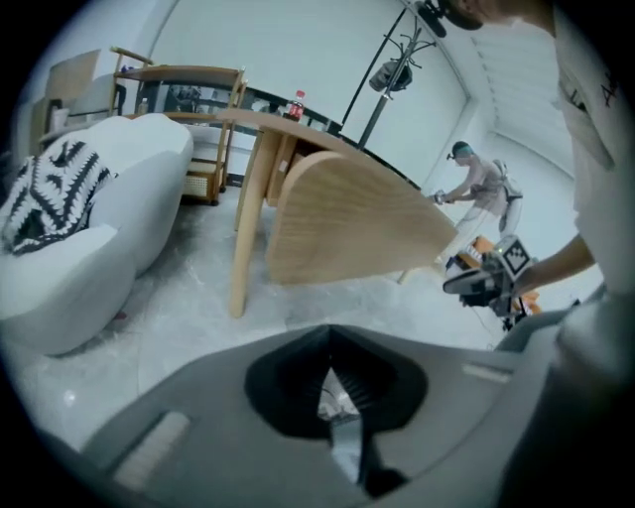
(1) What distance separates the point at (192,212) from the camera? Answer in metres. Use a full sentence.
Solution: The camera is separated from the point at (192,212) by 0.554 metres.
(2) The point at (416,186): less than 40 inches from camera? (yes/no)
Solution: no
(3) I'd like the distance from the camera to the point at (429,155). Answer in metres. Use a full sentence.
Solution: In camera coordinates, the point at (429,155) has a depth of 1.719 metres.
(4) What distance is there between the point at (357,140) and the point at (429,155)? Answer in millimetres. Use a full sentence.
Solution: Between the point at (357,140) and the point at (429,155), the distance is 1303 millimetres.
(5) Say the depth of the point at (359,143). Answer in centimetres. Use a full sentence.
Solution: The range from the camera to the point at (359,143) is 86.4 centimetres.
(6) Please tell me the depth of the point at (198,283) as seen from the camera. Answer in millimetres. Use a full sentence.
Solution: The camera sees the point at (198,283) at a depth of 354 millimetres.
